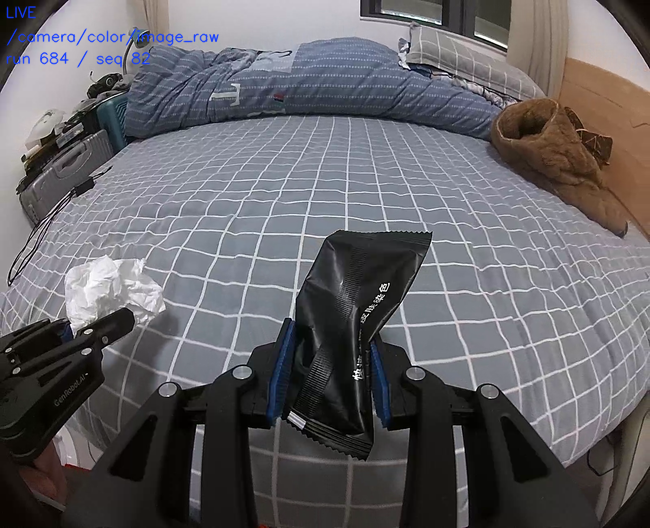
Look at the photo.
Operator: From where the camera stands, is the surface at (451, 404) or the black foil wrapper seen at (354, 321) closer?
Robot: the surface at (451, 404)
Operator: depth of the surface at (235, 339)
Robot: 19.2 centimetres
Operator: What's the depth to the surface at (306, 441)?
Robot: 13.5 centimetres
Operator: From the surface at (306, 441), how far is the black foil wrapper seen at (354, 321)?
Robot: 9.9 centimetres
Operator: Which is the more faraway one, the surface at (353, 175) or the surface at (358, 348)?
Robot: the surface at (353, 175)
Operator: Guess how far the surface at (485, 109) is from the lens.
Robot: 64.0 centimetres
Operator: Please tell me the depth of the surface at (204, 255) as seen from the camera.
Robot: 26.1 centimetres
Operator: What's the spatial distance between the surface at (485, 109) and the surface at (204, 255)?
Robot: 96.3 centimetres
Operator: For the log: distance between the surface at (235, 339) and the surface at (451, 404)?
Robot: 17.6 centimetres
